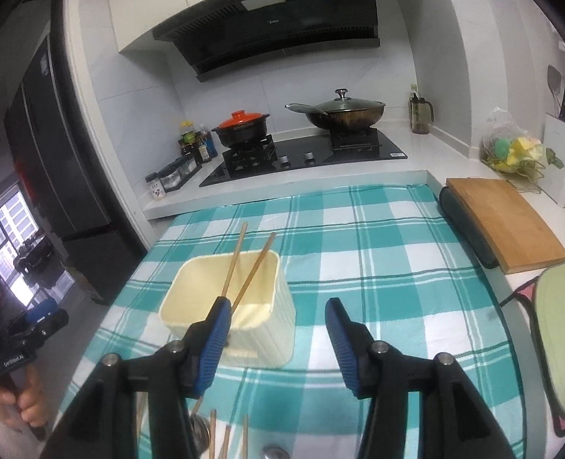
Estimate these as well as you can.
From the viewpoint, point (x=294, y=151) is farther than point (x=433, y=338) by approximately 63.6 cm.
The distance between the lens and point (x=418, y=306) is 31.2 cm.
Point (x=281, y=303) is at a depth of 27.9 cm.
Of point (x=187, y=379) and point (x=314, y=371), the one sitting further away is point (x=314, y=371).
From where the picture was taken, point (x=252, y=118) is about 81.8 cm away.
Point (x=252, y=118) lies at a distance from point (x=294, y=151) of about 21.5 cm.
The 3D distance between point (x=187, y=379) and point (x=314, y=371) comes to 27.2 cm.
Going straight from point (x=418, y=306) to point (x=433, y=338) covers 6.3 cm.
